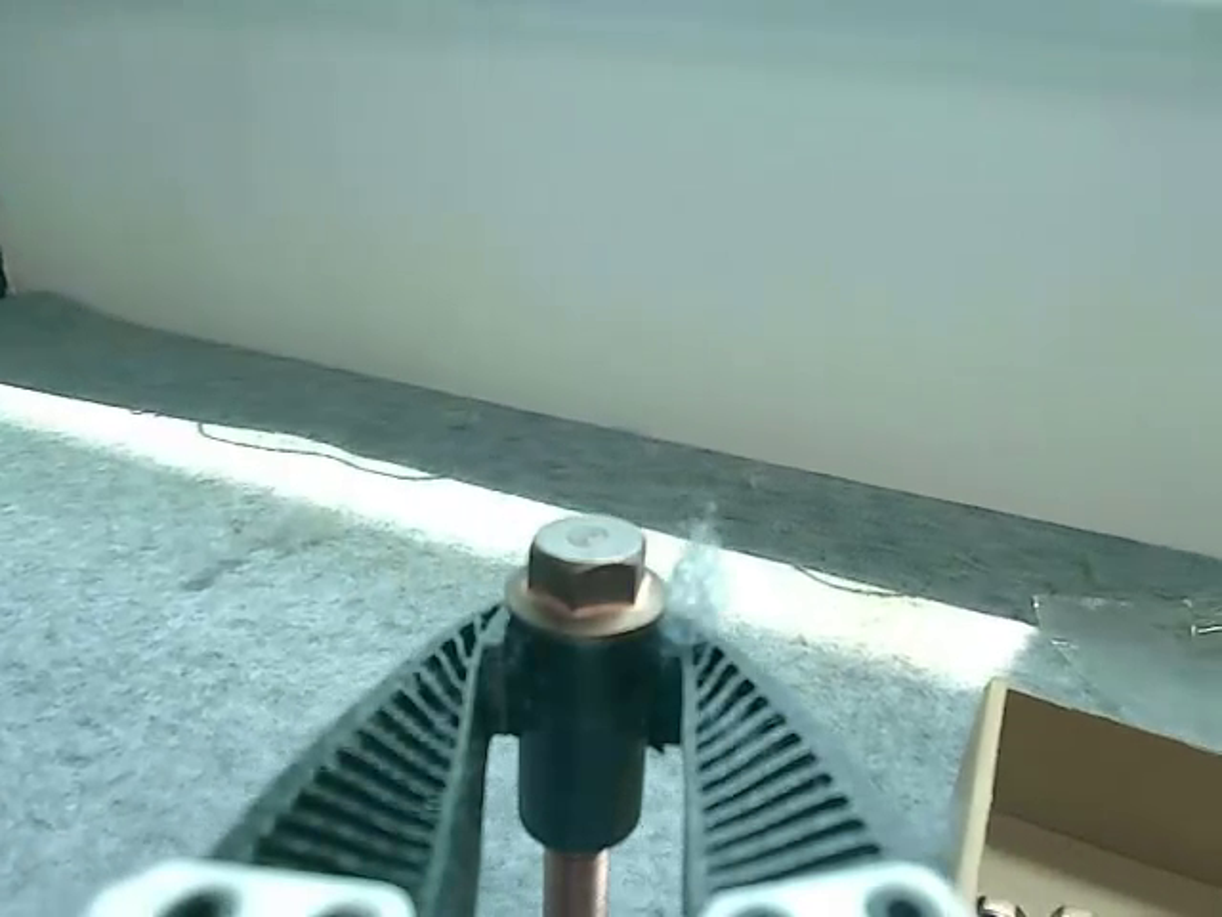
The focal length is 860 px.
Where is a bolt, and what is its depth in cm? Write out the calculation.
Position in the image: (587, 558)
Edges: (527, 566), (644, 566)
Span in pixels = 644 - 527 = 117 px
Physical span ≈ 1.6 cm
Distance = focal length * physical span / span in pixels = 860 * 1.6 / 117 = 11.8 cm
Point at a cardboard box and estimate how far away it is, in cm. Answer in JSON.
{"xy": [1093, 812], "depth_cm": 26.5}
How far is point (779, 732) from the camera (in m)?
0.097
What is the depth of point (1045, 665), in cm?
35.0
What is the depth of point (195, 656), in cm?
32.4
